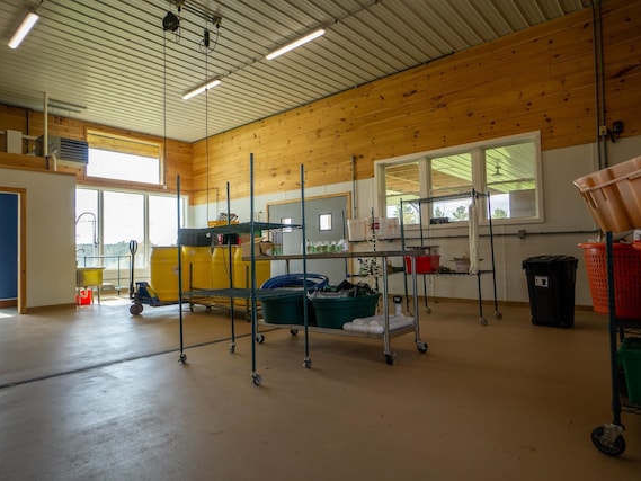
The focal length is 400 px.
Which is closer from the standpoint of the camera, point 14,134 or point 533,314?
point 533,314

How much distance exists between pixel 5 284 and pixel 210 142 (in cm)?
578

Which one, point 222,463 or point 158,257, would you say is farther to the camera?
point 158,257

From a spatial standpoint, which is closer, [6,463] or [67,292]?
[6,463]

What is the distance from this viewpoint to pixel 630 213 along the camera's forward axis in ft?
5.98

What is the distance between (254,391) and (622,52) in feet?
19.8

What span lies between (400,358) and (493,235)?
11.8 feet

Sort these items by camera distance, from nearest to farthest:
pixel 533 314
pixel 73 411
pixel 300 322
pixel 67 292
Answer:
1. pixel 73 411
2. pixel 300 322
3. pixel 533 314
4. pixel 67 292

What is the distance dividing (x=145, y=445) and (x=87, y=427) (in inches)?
17.9

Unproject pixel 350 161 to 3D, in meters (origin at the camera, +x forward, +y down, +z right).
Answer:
(7.87, -1.54, 0.58)

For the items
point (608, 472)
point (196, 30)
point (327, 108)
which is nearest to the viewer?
point (608, 472)

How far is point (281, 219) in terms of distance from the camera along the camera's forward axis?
9.17 metres

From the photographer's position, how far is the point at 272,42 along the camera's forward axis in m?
6.29

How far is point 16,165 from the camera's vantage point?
664cm

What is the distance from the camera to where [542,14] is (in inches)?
224

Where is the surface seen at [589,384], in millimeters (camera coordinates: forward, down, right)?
(2614, 910, 1694)

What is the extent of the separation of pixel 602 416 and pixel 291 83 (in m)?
7.16

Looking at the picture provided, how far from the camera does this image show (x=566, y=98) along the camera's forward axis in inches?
222

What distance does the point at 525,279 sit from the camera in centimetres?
588

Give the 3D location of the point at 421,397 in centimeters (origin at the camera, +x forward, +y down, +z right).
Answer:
(245, 94, 61)

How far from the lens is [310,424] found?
206cm

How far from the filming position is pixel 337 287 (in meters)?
3.85

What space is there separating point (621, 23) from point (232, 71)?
576 cm
